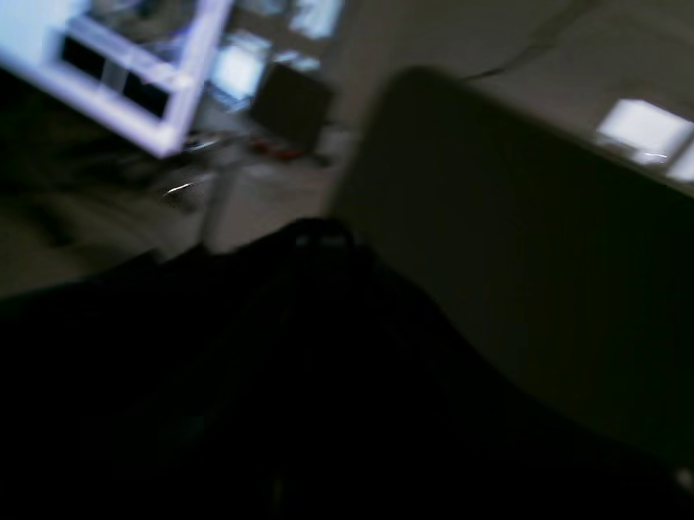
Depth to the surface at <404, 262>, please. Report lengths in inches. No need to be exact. Roughly 21 in.
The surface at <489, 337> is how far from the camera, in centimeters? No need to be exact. Looks like 52 cm.
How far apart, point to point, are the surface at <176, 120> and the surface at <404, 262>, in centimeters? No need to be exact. About 35 cm, straight-line.
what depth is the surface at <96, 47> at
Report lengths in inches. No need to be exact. I'd say 20 in.
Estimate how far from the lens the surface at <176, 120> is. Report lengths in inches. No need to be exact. Somewhere near 20 in.
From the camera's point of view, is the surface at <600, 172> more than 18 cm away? Yes
